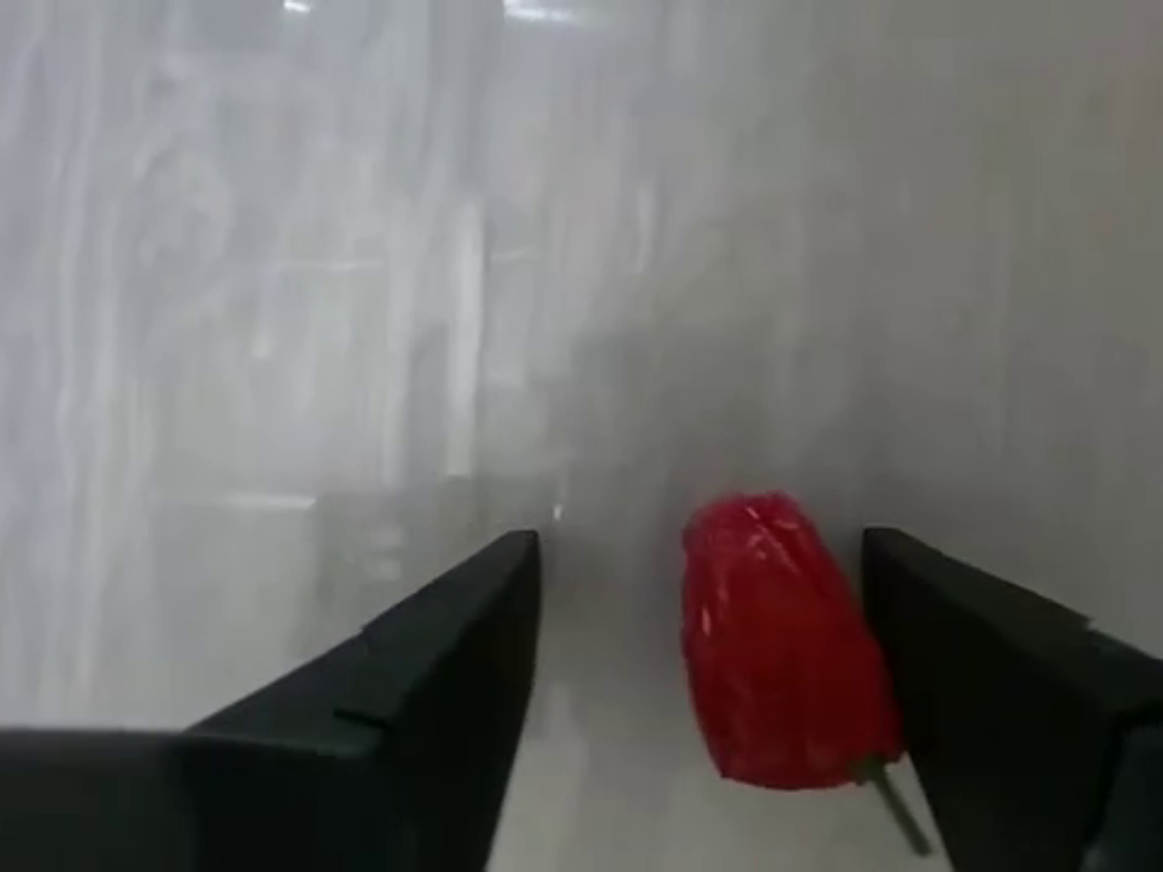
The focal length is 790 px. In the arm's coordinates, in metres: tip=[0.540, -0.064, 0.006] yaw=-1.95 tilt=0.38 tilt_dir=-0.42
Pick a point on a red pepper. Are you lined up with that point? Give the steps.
Red pepper: pixel (786, 667)
Going straight down, the gripper lands at: (701, 580)
Error right in the picture ≈ 0.007 m
Error up in the picture ≈ -0.007 m
Picture right, in the arm's axes = (cos(yaw), sin(yaw)) = (cos(-1.95), sin(-1.95)) = (-0.370, -0.929)
Picture up, in the arm's axes = (-sin(yaw), cos(yaw)) = (0.929, -0.370)
Move = error right × picture right + error up × picture up = 0.007 × (-0.370, -0.929) + (-0.007) × (0.929, -0.370) = (-0.009, -0.004) m
Target = tip + move = (0.540, -0.064) + (-0.009, -0.004) = (0.531, -0.068) m
Distance to move = √((-0.009)² + (-0.004)²) = 0.010 m
Lined up (within 0.02 m)? 0.010 < 0.02, so yes
